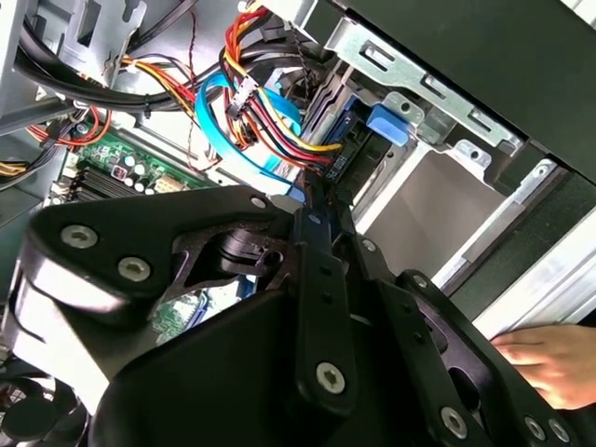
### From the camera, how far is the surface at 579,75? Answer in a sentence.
It's roughly 124 millimeters from the lens.

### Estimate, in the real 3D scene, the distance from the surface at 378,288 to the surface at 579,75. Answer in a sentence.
They're about 103 millimeters apart.

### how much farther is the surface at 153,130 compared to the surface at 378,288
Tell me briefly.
204 millimeters more distance.

